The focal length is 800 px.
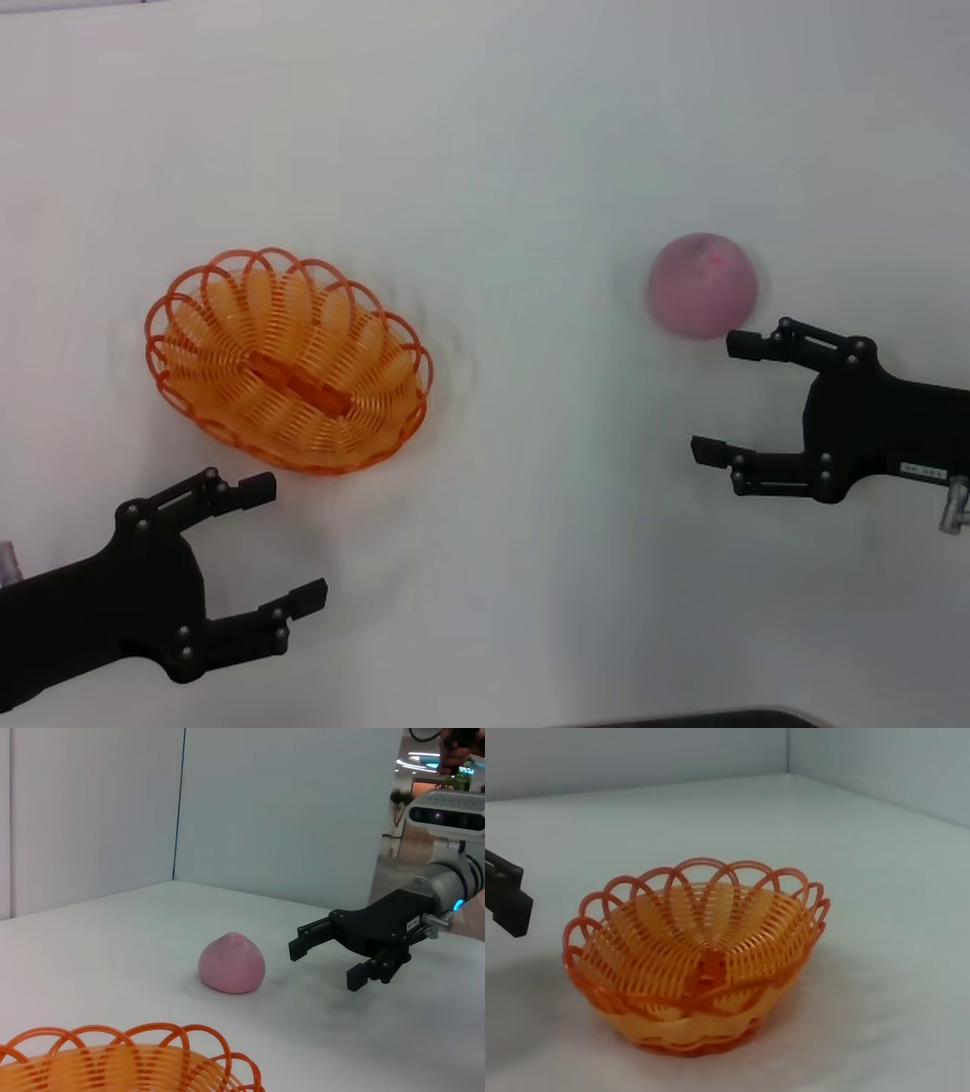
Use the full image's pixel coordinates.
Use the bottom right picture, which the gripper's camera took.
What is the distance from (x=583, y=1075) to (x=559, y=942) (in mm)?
151

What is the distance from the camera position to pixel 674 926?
0.427 meters

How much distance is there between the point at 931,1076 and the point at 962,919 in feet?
0.626

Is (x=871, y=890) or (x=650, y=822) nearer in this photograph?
(x=871, y=890)

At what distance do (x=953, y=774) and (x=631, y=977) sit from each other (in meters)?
0.447

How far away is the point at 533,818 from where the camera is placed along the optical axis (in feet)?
2.537

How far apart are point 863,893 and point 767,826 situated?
200mm

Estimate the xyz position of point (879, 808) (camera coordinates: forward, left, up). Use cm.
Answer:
(79.9, -15.3, 10.2)

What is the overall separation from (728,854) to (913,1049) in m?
0.321

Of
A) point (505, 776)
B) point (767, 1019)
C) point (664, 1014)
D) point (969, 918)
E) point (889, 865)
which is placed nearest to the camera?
point (664, 1014)

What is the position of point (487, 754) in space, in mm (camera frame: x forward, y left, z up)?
(833, 244, 159)

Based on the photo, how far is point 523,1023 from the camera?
0.392 metres

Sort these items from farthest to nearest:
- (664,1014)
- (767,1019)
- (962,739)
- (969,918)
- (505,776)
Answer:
(505,776) → (962,739) → (969,918) → (767,1019) → (664,1014)

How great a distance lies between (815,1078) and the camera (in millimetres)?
341

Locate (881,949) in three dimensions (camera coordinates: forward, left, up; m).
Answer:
(0.467, -0.090, -0.023)

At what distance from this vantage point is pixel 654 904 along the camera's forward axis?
0.427 m

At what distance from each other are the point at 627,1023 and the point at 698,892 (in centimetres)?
11.4

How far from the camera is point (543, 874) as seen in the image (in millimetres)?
609

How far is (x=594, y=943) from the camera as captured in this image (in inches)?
15.21

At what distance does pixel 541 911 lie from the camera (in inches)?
20.94

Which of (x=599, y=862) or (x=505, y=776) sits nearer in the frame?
(x=599, y=862)

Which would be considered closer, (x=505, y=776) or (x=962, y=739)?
(x=962, y=739)

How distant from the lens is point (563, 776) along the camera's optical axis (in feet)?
2.860
